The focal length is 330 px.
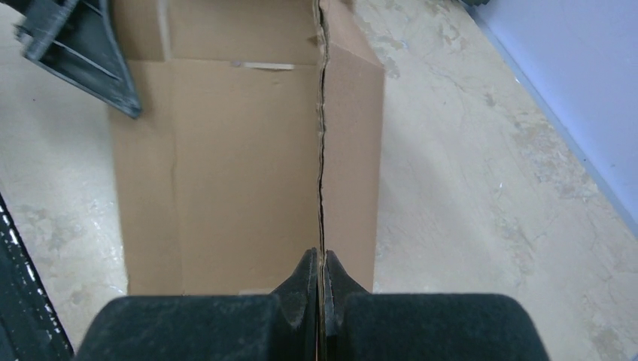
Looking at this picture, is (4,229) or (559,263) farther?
(559,263)

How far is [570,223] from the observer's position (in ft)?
1.56

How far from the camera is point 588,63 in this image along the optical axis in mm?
464

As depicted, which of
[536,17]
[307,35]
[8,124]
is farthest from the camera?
[536,17]

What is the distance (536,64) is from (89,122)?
0.67 meters

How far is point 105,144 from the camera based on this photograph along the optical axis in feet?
1.32

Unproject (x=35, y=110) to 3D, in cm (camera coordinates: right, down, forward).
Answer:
(-35.9, -9.1, 40.0)

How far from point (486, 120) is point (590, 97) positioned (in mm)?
156

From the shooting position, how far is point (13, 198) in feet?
1.22

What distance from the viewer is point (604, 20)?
0.43m

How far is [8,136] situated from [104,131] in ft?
0.34

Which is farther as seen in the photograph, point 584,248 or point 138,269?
point 584,248

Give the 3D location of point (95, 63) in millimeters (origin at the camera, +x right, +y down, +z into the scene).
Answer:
(-200, -105, 281)

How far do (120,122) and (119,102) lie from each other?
33 millimetres

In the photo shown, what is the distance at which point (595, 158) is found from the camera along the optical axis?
0.52 meters

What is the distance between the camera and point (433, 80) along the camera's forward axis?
50.1 cm

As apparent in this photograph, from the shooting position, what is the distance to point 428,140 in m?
0.47

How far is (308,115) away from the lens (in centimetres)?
33.1

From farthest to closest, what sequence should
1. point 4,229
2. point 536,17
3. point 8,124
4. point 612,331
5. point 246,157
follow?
point 536,17, point 612,331, point 8,124, point 4,229, point 246,157

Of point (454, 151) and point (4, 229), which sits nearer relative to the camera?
point (4, 229)

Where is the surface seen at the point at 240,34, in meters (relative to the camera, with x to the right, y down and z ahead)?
(-0.081, -0.142, 0.310)

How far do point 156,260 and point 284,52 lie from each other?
25.6cm

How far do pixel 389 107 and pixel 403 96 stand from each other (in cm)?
3.0
